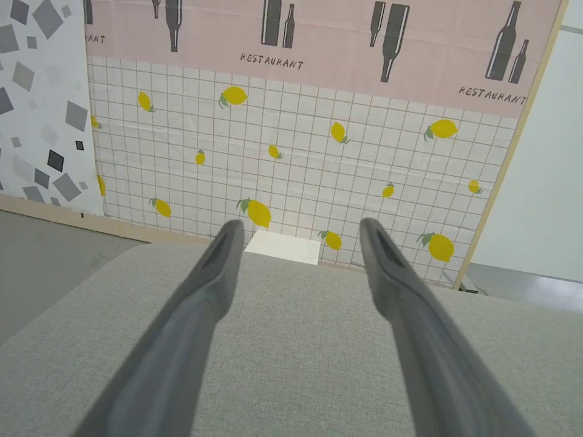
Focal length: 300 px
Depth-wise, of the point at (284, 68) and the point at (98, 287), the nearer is the point at (98, 287).
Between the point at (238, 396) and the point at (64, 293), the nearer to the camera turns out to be the point at (238, 396).
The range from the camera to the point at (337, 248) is 100.0 centimetres.
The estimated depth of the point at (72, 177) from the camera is 104.6 centimetres.
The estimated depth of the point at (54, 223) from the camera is 116.4 centimetres.
